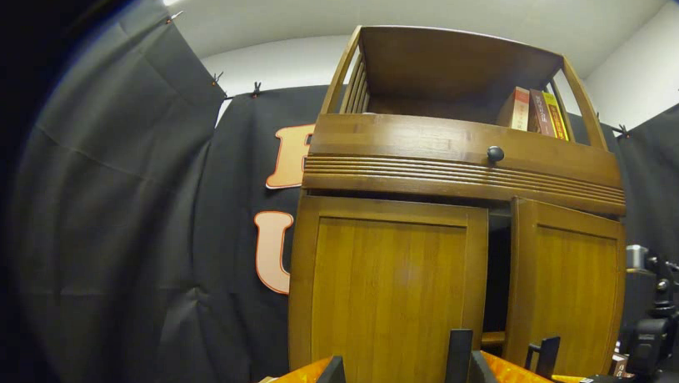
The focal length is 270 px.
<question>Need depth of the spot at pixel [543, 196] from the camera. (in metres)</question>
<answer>0.318 m</answer>
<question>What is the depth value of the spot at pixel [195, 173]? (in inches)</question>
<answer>39.4 in</answer>
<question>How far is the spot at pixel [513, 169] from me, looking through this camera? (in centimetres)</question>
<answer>34.6 cm</answer>
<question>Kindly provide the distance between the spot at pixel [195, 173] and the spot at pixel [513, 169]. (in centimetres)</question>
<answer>109.0 cm</answer>
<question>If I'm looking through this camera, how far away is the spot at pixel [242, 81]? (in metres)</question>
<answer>1.358 m</answer>
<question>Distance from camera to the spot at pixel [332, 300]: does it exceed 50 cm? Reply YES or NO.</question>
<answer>NO</answer>
